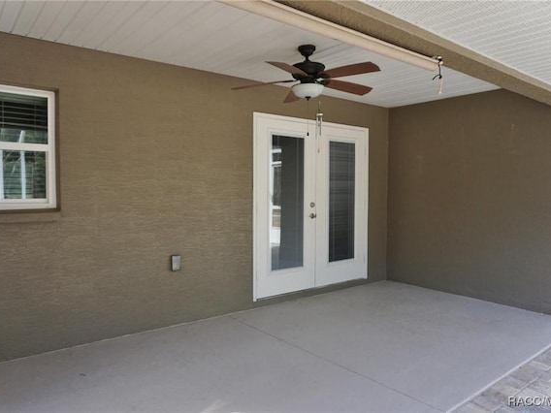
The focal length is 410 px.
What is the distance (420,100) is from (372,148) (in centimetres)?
87

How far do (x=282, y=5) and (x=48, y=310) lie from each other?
2.86m

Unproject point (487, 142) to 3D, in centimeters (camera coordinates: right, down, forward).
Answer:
(249, -75, 485)

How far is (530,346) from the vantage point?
347cm

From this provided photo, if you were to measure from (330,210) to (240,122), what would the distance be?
5.53 feet

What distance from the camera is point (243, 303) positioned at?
4366mm

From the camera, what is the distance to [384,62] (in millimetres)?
3659

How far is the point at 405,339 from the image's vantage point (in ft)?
11.8

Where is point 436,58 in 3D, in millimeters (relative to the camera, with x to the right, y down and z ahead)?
(1105, -1018, 2833)

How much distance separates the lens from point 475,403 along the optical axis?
2.56 m

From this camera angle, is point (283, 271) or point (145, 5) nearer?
point (145, 5)

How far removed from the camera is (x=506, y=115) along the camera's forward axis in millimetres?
4667

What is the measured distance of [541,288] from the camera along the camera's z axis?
4456 mm

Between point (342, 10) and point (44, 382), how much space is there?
2982mm

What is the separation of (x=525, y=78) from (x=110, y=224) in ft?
11.9

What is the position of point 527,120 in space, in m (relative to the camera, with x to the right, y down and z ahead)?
(2.75, -0.94, 4.51)

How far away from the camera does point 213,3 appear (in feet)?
8.22

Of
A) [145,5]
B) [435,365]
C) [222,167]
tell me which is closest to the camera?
[145,5]

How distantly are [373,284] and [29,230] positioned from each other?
422cm

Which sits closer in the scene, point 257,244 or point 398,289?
point 257,244

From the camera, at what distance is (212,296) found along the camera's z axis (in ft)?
13.6

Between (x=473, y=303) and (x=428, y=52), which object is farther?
(x=473, y=303)

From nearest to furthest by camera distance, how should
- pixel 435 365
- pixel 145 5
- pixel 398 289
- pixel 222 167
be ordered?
pixel 145 5 < pixel 435 365 < pixel 222 167 < pixel 398 289
